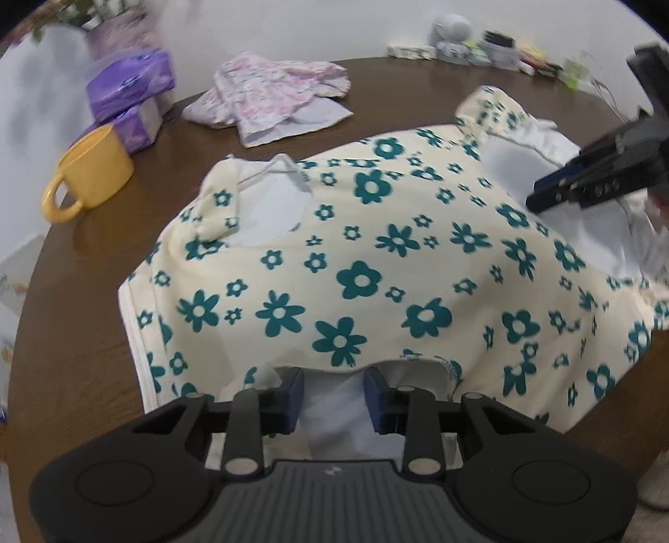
How far is the cream shirt at (355, 267) located from the pink garment at (271, 98)?
A: 28 cm B: 13 cm
-> A
Estimate how far pixel (91, 219) lies from pixel (66, 277) in the physical scene.
A: 4 cm B: 9 cm
-> B
Depth-wise, which is further back, the brown worktop at (83, 293) or the pink garment at (271, 98)?
A: the pink garment B: the brown worktop
-> A
whether the cream shirt at (355, 267) is farther from the viewer than pixel (437, 338)
A: Yes B: No
-> A
am i right that pixel (66, 277) is further from camera than pixel (577, 365)
A: No B: Yes
-> B
need distance the brown worktop at (83, 293) to pixel (180, 151)
A: 6 cm B: 23 cm C: 12 cm D: 43 cm
-> B
Give an estimate of the distance between pixel (399, 92) and pixel (577, 365).
A: 74 cm B: 45 cm C: 16 cm D: 27 cm
-> B
